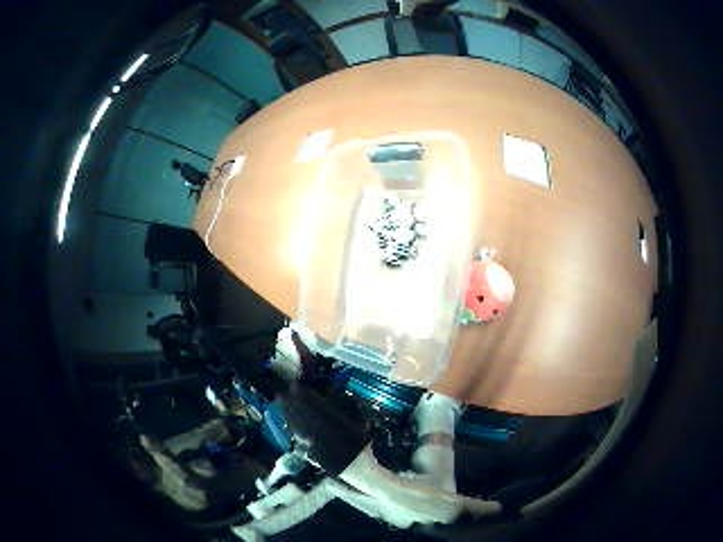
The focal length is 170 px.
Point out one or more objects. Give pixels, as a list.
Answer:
- black-and-white striped toy (396, 231)
- clear plastic container (340, 299)

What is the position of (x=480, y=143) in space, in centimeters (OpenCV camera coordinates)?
(35.6, -36.0, 35.9)

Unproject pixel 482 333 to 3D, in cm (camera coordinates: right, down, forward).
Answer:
(29.7, 16.2, 33.7)

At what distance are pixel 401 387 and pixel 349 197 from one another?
0.575m

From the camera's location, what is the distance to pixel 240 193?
0.880 m

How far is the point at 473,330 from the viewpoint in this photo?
1.140 feet

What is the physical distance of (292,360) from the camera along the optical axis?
108.1 cm

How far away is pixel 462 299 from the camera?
8.70 inches

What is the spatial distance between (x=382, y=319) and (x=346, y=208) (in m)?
0.310

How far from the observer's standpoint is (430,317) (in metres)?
0.391

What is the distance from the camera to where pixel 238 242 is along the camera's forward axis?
0.817m

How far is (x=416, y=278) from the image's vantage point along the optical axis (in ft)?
1.356

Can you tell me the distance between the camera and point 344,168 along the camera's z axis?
1.252 ft

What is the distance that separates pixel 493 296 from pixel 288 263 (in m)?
0.639

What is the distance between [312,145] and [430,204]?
22.88 inches

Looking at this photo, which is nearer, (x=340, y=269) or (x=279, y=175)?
(x=340, y=269)

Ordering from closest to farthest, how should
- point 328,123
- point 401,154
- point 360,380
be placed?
point 401,154, point 360,380, point 328,123

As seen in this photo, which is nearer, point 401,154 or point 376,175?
point 401,154
